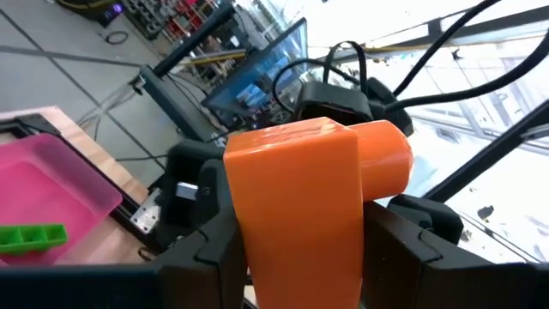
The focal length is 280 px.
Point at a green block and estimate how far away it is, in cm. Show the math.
Location: (30, 236)
Edge pixels: (32, 225), (34, 251)
Size in pixels = sqrt((34 - 32)**2 + (251 - 225)**2) = 26 px
Actual size ~ 3.8 cm
Depth = focal length * actual size / size in pixels = 280 * 3.8 / 26 = 40.9 cm
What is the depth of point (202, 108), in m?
1.229
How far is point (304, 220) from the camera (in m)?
0.085
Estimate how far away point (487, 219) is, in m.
4.182
